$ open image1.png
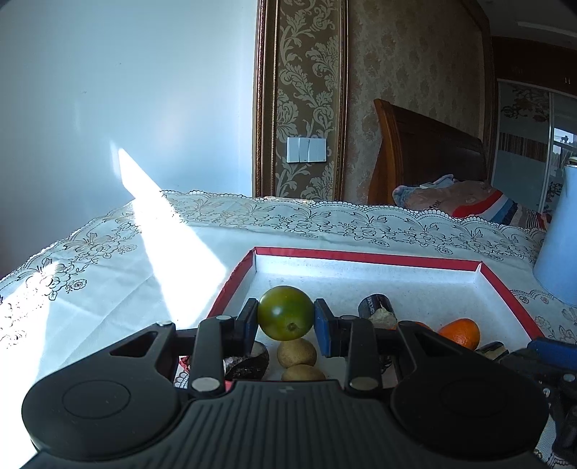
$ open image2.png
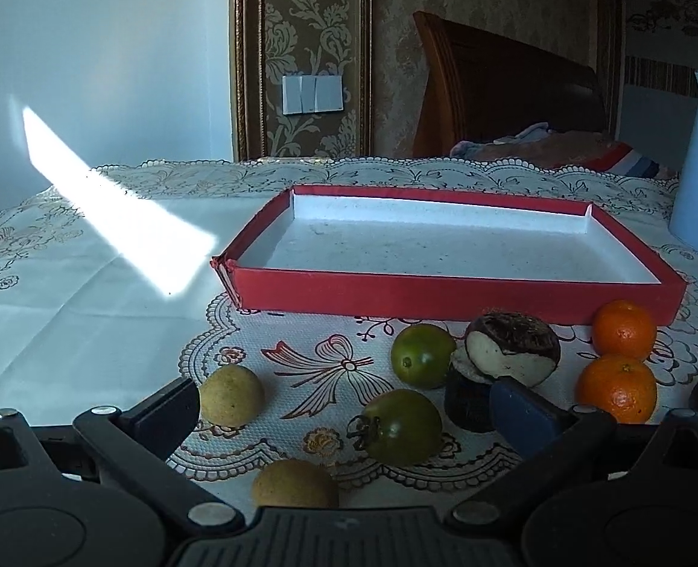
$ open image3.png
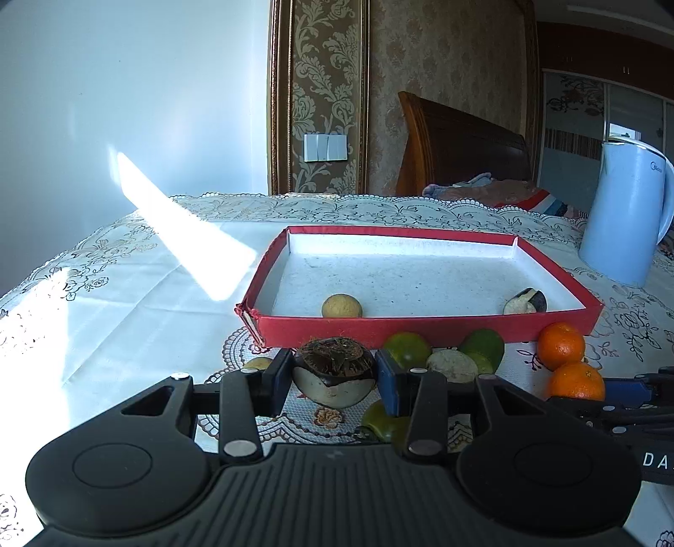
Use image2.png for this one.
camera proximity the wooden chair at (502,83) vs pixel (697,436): Pixel (697,436).
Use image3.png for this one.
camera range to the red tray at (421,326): 21 centimetres.
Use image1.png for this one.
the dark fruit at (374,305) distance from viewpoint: 23 centimetres.
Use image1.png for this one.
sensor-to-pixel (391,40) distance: 104 centimetres.
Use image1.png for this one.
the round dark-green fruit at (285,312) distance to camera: 14 centimetres.
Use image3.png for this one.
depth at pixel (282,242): 35 centimetres.
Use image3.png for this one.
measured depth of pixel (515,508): 4 centimetres.
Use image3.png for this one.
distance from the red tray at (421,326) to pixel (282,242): 20 centimetres.
